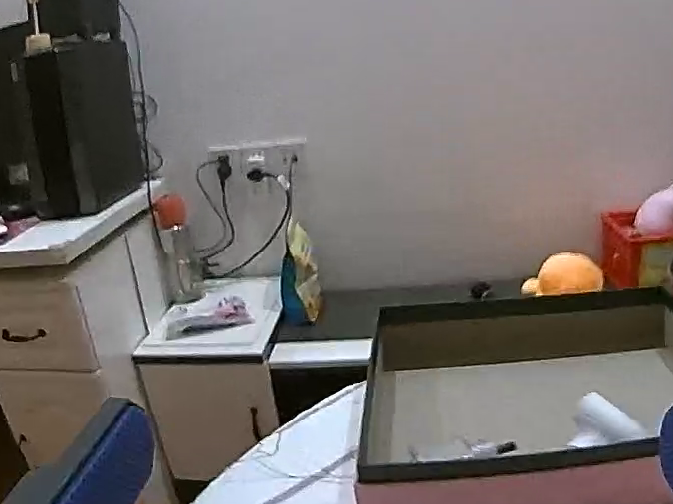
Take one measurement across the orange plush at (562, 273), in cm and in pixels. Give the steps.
Physical span ≈ 14.7 cm
Edge pixels: (533, 276), (601, 270)
Span in the image = sqrt((601 - 533)^2 + (276 - 270)^2) = 68 px
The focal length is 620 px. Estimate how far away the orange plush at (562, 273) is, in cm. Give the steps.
Depth = focal length * physical span / span in the image = 620 * 14.7 / 68 = 134.0 cm
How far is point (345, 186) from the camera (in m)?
1.50
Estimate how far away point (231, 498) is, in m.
0.39
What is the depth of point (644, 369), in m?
0.51
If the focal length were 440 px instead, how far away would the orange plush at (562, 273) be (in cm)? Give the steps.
Depth = focal length * physical span / span in the image = 440 * 14.7 / 68 = 95.1 cm
